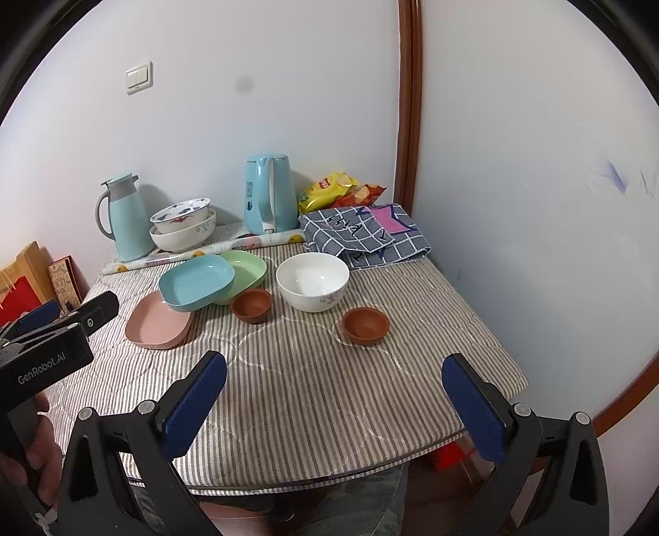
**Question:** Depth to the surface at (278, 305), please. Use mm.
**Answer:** 444

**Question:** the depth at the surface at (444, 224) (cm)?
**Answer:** 66.2

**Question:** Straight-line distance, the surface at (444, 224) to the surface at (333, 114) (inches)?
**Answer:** 17.9

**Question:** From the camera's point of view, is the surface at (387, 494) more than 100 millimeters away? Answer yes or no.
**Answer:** Yes.

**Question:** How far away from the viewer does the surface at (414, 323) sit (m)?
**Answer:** 0.413

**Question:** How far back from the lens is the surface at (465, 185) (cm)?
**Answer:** 54.0

